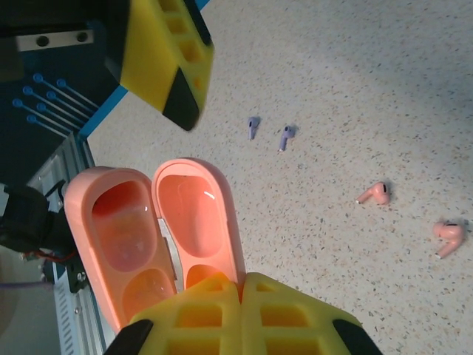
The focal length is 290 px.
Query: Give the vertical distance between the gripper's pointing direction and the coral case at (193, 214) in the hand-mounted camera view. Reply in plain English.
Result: It's 0.023 meters up.
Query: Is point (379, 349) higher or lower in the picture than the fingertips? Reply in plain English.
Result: Point (379, 349) is lower in the picture.
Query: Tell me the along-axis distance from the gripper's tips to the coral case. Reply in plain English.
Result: 0.007 meters ahead.
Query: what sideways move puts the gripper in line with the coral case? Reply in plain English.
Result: Something like 0.015 meters to the left.
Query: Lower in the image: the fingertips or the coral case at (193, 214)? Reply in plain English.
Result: In the image, the fingertips appear lower than the coral case at (193, 214).
